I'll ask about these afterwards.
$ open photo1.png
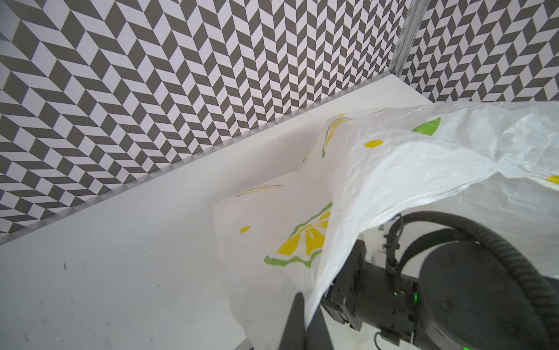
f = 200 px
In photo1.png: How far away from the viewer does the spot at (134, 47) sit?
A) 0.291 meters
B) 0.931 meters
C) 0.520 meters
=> A) 0.291 meters
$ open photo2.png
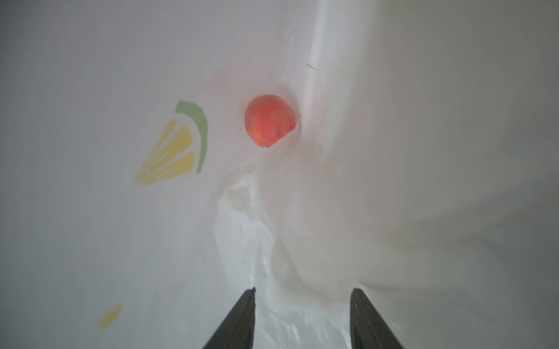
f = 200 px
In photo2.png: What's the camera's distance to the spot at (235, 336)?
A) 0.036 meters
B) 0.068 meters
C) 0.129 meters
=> B) 0.068 meters
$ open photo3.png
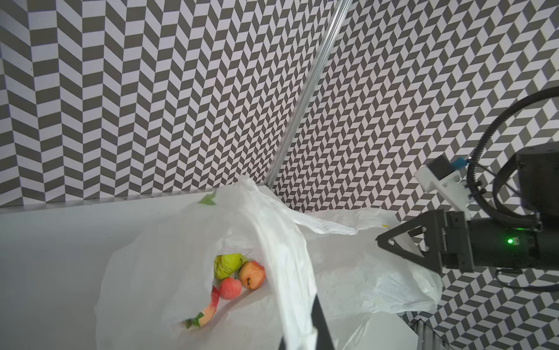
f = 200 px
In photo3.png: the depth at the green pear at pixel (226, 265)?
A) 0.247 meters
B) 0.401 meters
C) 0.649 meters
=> B) 0.401 meters
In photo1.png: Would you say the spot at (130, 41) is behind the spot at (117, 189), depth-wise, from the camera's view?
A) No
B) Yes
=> A) No
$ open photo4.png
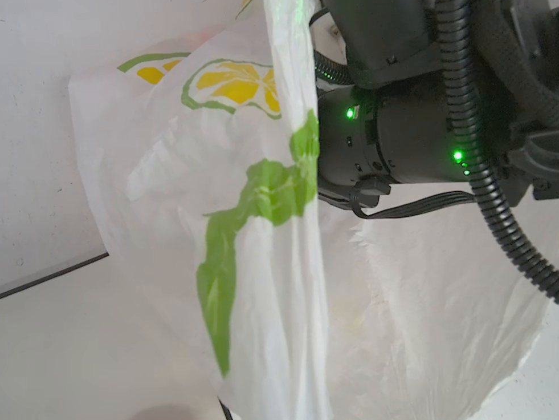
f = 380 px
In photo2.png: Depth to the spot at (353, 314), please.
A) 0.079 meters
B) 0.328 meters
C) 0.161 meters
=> A) 0.079 meters
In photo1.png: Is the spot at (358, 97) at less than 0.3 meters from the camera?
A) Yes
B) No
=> B) No
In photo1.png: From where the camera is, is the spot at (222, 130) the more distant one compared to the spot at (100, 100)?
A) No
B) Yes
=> B) Yes
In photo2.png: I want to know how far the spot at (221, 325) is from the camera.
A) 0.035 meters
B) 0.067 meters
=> B) 0.067 meters
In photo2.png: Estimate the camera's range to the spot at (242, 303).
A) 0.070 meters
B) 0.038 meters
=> A) 0.070 meters
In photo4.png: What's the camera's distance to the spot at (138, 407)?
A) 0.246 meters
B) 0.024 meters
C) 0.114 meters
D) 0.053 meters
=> A) 0.246 meters
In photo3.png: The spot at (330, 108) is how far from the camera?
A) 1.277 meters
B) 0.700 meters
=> B) 0.700 meters
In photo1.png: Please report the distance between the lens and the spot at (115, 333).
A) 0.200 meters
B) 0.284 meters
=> B) 0.284 meters
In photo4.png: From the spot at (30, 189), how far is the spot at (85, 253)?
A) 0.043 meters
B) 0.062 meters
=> B) 0.062 meters
